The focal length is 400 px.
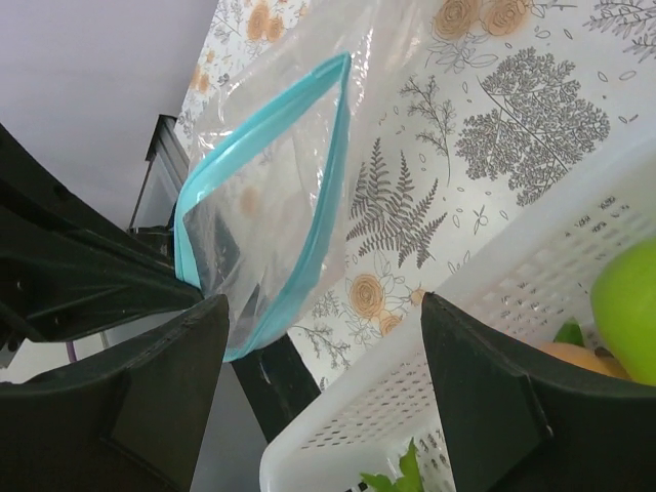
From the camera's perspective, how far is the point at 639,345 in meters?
0.16

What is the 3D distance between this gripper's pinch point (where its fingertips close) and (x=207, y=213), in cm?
6.4

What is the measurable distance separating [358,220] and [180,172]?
38.6 cm

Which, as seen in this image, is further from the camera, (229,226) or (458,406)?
(229,226)

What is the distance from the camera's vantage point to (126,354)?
0.09 m

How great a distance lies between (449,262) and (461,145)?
0.09 m

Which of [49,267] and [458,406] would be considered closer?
[458,406]

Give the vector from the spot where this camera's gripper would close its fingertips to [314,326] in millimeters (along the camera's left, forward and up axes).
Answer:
(13, 262, -58)

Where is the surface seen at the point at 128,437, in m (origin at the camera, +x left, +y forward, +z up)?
(0.038, 0.075, -0.035)

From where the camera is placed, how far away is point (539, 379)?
0.230 feet

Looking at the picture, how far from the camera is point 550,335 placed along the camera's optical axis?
0.821 feet

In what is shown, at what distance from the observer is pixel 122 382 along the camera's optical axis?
0.241 feet

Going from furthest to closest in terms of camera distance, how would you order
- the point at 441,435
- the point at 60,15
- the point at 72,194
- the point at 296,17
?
the point at 60,15 → the point at 296,17 → the point at 441,435 → the point at 72,194

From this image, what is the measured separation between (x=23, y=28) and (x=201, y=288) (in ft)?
1.74

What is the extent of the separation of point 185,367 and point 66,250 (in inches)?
4.38

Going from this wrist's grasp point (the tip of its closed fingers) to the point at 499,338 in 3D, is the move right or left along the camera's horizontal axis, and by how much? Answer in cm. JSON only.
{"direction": "right", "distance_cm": 4.4}

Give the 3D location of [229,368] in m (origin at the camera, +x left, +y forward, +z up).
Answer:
(0.131, 0.529, -0.155)

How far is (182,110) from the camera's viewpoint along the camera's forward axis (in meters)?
0.64

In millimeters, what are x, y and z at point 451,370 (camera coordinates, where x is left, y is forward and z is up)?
(-35, 113, -34)

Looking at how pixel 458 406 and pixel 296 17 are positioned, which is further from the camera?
pixel 296 17

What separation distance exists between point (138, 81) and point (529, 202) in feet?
1.97

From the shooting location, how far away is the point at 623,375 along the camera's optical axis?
7.52 inches

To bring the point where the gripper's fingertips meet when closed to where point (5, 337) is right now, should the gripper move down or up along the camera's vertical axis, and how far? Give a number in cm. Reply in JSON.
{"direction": "down", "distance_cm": 2.2}

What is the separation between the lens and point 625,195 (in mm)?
154

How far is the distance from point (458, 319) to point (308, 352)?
32.2cm

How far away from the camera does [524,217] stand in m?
0.17

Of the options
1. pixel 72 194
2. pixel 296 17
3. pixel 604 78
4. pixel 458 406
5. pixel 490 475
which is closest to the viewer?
pixel 490 475
